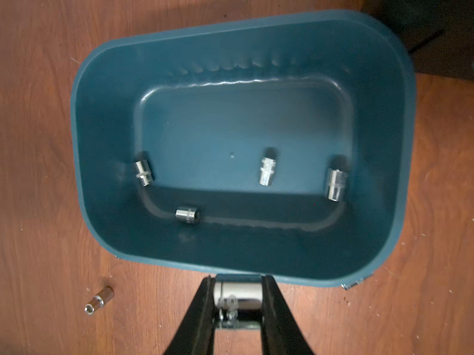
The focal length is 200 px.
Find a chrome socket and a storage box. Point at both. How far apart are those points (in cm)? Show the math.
Chrome socket: at (237, 298), depth ≈ 8.0 cm
Storage box: at (86, 123), depth ≈ 17.8 cm
Offset in the image plane ≈ 16.3 cm
Depth offset = 17.8 − 8.0 = 9.8 cm
Straight-line distance = √(offset in the image plane² + depth offset²) = √(16.3² + 9.8²) = 19.0 cm
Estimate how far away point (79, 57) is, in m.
0.229
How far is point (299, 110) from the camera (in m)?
0.185
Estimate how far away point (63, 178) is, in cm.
25.4
